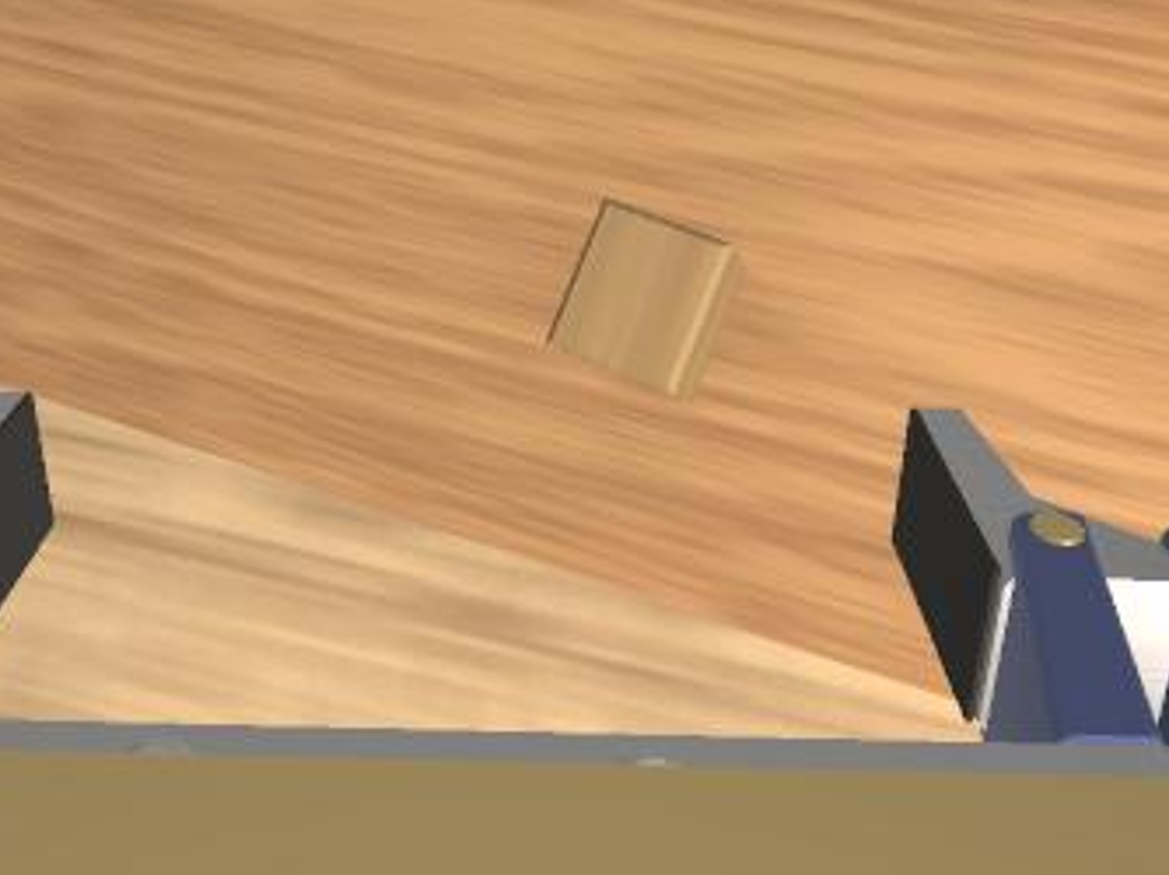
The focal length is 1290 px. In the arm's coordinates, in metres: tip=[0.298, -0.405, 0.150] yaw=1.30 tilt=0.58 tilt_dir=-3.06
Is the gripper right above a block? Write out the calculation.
Block: at (649, 299)
Where the gripper would land: (622, 469)
Offset right in the image ≈ 0.009 m
Offset up in the image ≈ 0.030 m
Image right, in the arm's axes = (cos(yaw), sin(yaw)) = (cos(1.30), sin(1.30)) = (0.267, 0.964)
Image up, in the arm's axes = (-sin(yaw), cos(yaw)) = (-0.964, 0.267)
Move = offset right × image right + offset up × image up = 0.009 × (0.267, 0.964) + 0.030 × (-0.964, 0.267) = (-0.027, 0.017) m
Goal = tip + move = (0.298, -0.405) + (-0.027, 0.017) = (0.271, -0.388) m
Length of the move = √((-0.027)² + 0.017²) = 0.032 m
Lined up (within 0.02 m)? 0.032 ≥ 0.02, so no
